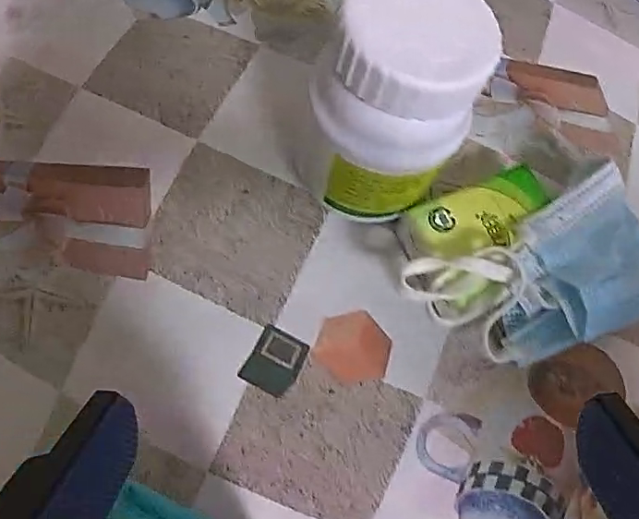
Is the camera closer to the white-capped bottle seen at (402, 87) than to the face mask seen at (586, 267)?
Yep.
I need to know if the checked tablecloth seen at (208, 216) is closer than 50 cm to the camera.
Yep.
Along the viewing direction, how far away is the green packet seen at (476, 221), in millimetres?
Roughly 223 mm from the viewpoint.
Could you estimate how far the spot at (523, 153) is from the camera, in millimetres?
About 264 mm from the camera.
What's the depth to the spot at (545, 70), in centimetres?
The depth is 28.2 cm.
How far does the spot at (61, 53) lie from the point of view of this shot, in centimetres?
Its depth is about 25.4 cm.
